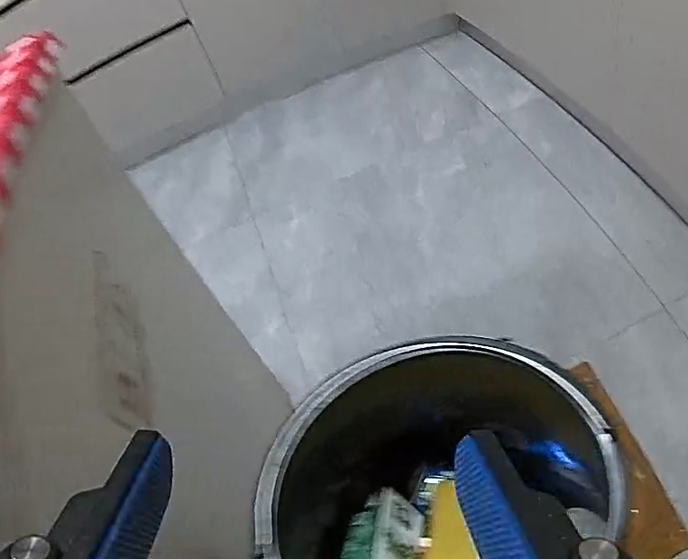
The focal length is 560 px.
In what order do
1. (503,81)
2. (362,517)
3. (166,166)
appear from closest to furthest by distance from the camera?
(362,517), (503,81), (166,166)

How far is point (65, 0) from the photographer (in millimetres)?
1362

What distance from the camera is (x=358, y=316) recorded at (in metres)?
1.262

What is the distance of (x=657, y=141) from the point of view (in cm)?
111.1

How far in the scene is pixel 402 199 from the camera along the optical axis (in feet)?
4.773

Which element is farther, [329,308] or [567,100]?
[567,100]

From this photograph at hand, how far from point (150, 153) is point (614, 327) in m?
1.602

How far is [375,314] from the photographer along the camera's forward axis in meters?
1.255

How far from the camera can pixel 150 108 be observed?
1.749 metres

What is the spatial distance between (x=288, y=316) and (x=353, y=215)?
0.341m

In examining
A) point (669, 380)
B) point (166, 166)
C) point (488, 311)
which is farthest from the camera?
point (166, 166)

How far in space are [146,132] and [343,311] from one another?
1048mm

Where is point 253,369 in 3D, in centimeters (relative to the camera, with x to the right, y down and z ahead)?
(-16.1, 16.1, 97.4)

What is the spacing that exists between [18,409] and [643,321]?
3.764 ft

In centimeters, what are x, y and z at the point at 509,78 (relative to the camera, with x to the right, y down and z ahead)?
(54.3, -65.3, 166.8)

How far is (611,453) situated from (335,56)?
1.784 m

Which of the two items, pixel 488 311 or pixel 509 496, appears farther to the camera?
pixel 488 311

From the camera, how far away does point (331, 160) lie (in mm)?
1625

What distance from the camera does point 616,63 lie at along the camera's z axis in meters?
1.118

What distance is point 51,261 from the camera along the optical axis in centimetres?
39.5

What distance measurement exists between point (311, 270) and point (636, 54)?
940 millimetres

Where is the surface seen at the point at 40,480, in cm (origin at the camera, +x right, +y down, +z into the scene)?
(-17.0, 11.3, 26.4)
